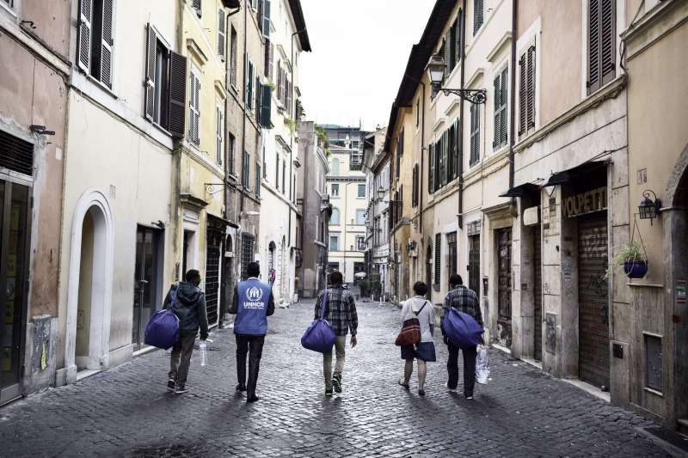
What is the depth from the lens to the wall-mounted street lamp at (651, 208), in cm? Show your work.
Opposite edges: (652, 190), (641, 219)
Actual size across the view ≈ 34.2 cm
Size in pixels = √((652 − 641)² + (219 − 190)²) = 31 px
Focal length ≈ 670 px
Depth = focal length × actual size ÷ size in pixels = 670 × 34.2 ÷ 31 = 739.2 cm
